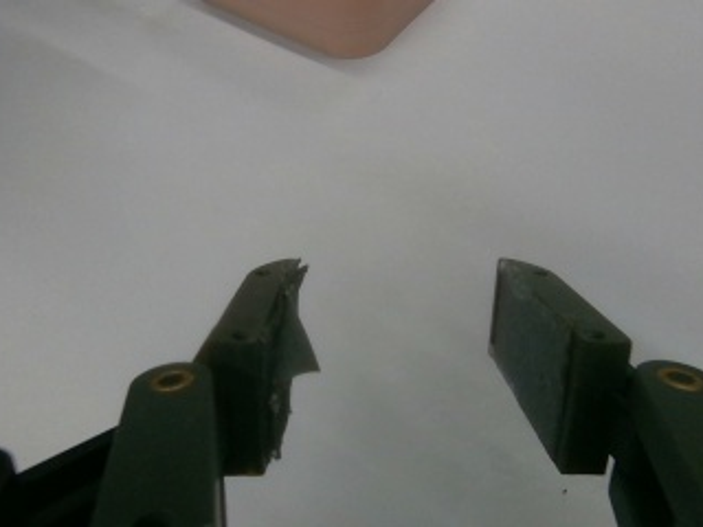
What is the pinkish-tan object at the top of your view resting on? A plain white surface
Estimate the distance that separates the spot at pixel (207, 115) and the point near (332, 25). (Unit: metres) 0.072
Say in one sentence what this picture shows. The picture shows an open, dark two-fingered gripper over a white surface, with part of a smooth pinkish-tan object at the top edge.
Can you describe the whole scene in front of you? My two dark gripper fingers are open above a plain white surface, and the pad on the left finger looks torn and ragged. At the top edge of the view, the rounded corner of a smooth pinkish-tan object is partly visible. The space between my fingers is empty.
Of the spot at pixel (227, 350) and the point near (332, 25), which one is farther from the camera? point near (332, 25)
